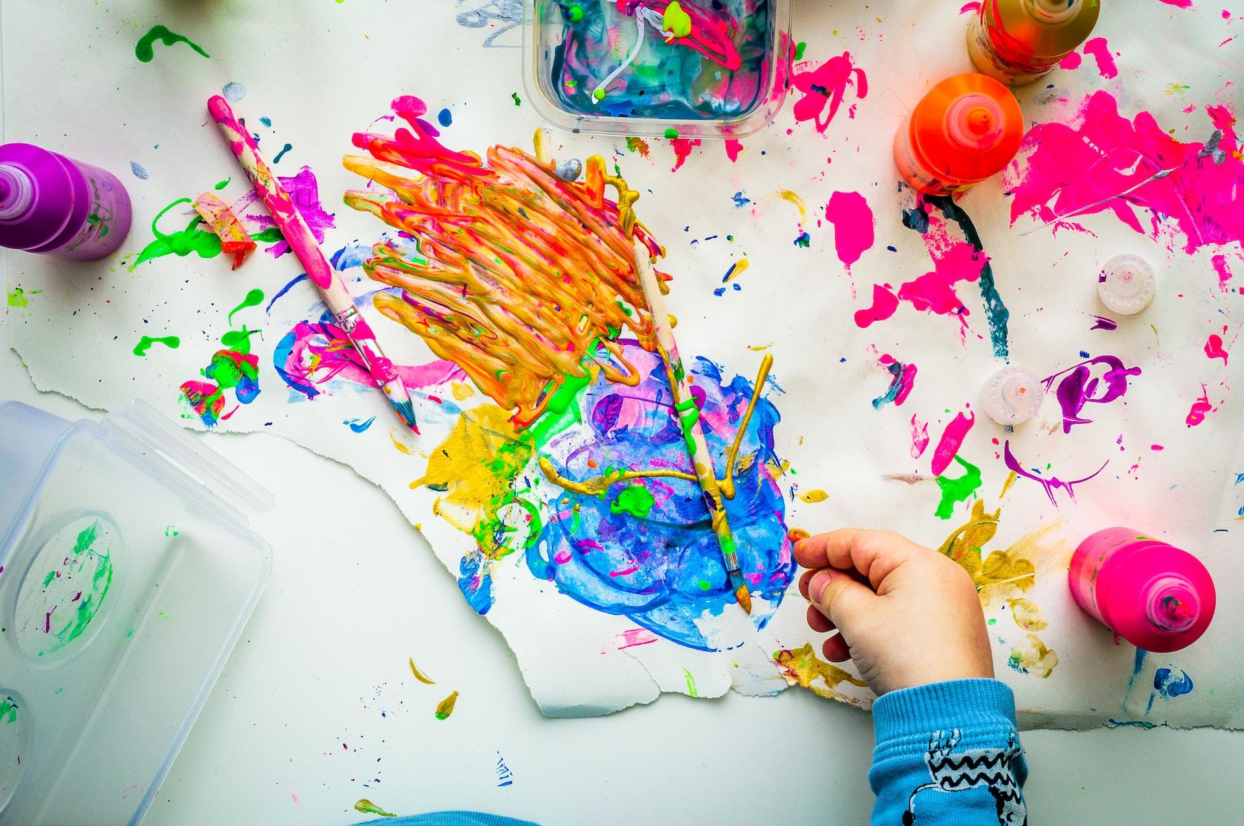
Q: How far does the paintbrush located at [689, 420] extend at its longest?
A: Around 6.9 in, longest side.
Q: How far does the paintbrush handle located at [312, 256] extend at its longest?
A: Around 6.9 in, longest side.
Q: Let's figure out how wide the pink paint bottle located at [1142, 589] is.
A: Probably around 1.7 in.
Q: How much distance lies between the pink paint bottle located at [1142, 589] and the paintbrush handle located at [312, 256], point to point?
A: Straight line: 15.3 in.
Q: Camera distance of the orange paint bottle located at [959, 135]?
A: The camera is 15.2 in from the orange paint bottle located at [959, 135].
